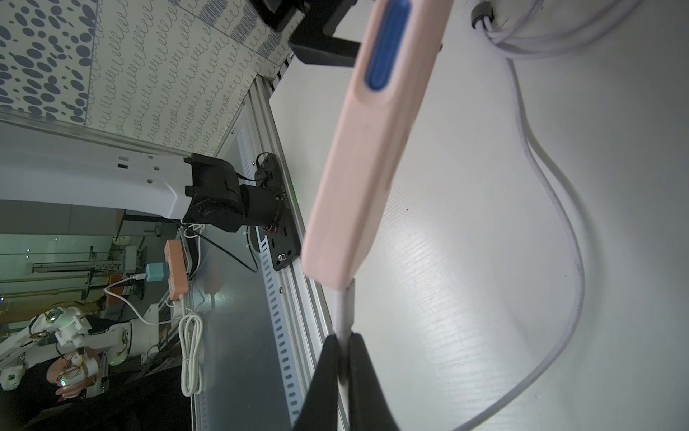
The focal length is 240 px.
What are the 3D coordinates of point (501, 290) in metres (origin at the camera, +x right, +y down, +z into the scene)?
(0.132, 0.060, 0.198)

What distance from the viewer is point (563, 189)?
6.98 inches

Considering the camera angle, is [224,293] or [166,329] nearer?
[224,293]

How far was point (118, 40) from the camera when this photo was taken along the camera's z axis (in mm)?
429

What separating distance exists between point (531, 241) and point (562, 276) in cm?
2.8

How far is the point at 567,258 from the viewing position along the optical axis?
17.3 cm

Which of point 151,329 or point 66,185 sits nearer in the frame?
point 66,185

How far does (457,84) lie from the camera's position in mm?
237

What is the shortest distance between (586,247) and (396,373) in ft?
0.643

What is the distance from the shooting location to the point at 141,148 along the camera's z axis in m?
0.584

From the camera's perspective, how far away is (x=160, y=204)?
302 mm

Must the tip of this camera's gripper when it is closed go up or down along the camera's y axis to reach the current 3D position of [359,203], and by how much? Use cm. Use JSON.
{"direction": "up", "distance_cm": 5.3}

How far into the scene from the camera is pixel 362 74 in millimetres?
57

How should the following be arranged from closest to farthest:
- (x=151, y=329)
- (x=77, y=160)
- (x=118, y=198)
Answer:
(x=77, y=160) < (x=118, y=198) < (x=151, y=329)

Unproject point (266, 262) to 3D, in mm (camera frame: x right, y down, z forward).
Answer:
(-140, 86, 449)

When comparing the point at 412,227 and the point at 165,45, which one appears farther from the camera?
the point at 165,45

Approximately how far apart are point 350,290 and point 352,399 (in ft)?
0.094

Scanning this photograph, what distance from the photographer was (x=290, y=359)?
1.226 feet

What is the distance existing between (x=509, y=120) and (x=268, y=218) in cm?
34.4

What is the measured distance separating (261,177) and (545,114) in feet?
1.363

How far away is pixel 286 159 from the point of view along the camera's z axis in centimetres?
43.9

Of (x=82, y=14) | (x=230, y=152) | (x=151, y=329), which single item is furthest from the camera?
(x=151, y=329)

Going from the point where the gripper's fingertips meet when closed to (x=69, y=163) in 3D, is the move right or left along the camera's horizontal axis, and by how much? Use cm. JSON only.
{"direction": "left", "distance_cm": 27.2}

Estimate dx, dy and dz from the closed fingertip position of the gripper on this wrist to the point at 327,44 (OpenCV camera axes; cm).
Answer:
(-0.9, -14.8, 5.5)

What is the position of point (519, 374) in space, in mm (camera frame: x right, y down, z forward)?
(137, 116, 185)

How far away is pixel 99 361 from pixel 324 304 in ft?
2.874

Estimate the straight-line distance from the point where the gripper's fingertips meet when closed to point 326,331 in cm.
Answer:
25.5
